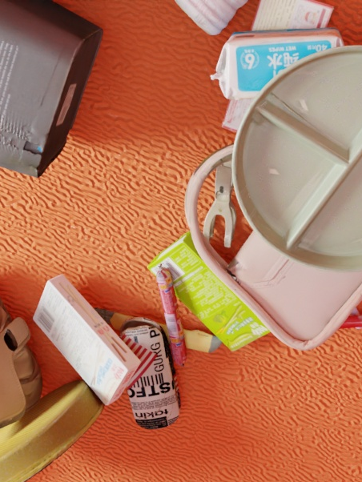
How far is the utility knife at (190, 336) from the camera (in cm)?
95.6
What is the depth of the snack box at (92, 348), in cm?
92.7
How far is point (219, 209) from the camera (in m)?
0.854
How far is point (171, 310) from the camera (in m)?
0.907
